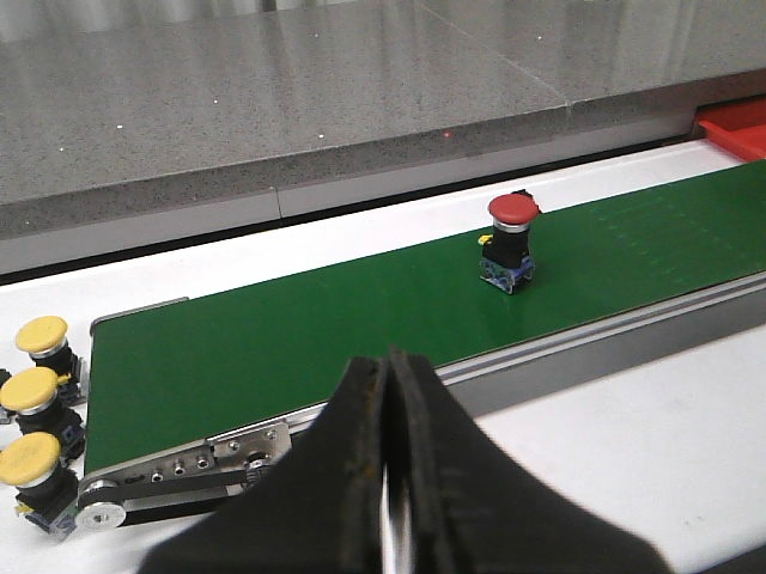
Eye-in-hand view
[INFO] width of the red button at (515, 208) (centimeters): 4
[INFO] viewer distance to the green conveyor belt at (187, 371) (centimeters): 44
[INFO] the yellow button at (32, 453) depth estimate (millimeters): 380
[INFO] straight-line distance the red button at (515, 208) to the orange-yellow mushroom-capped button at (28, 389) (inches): 15
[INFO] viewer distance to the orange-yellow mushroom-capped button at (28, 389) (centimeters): 42
